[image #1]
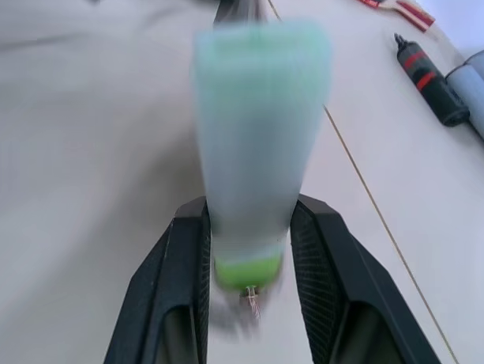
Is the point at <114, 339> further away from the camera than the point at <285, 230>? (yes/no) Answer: no
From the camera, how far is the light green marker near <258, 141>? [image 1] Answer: Its depth is about 67 mm.
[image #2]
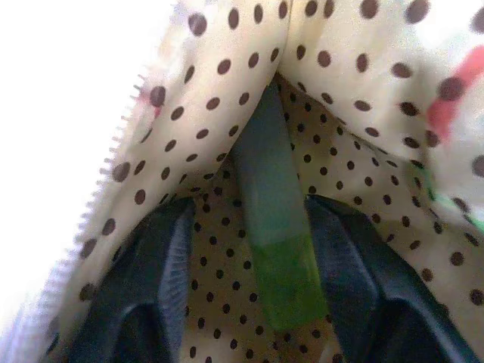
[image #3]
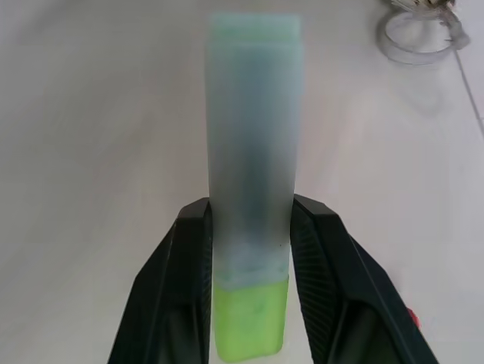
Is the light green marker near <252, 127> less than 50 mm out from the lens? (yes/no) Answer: no
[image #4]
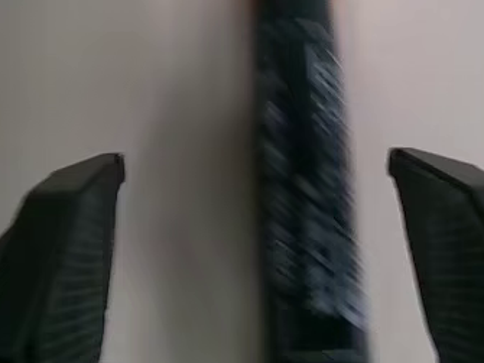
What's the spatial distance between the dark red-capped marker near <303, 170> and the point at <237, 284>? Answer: roughly 26 mm
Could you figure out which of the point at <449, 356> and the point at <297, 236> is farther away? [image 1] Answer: The point at <449, 356> is the more distant one.
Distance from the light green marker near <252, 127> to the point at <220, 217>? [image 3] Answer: Best guess: 27 mm.
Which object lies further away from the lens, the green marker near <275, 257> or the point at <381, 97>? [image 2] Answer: The green marker near <275, 257> is further away.
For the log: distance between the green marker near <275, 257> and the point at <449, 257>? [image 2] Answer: roughly 54 mm
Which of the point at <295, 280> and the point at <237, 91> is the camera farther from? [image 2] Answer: The point at <295, 280> is farther.
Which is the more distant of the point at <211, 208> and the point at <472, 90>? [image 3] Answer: That would be the point at <472, 90>.
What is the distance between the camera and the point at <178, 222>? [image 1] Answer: Roughly 70 mm.
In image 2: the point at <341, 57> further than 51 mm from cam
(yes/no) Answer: yes
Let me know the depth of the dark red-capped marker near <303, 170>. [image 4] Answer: Estimated at 115 mm.
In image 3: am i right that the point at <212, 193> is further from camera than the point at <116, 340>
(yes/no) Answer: yes
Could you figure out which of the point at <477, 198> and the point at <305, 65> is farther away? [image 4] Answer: The point at <305, 65>, it's more distant.
